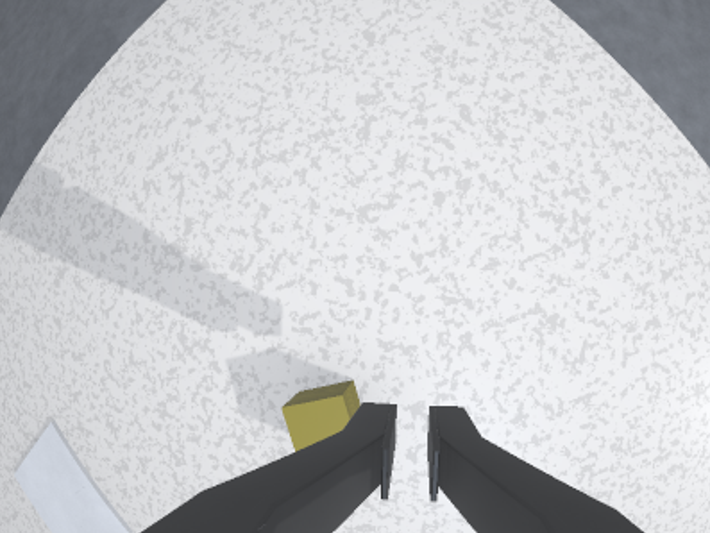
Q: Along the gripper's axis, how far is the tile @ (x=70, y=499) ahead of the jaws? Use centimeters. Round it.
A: 6 cm in the pointing direction.
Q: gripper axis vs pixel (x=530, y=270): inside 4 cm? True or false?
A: False
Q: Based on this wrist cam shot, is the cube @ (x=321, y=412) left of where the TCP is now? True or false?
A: True
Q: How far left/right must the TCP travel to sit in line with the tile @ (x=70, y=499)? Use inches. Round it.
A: Maybe 9 in left.
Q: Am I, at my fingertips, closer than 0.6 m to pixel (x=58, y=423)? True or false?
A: True
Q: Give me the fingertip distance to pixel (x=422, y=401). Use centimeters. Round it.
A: It's 6 cm.
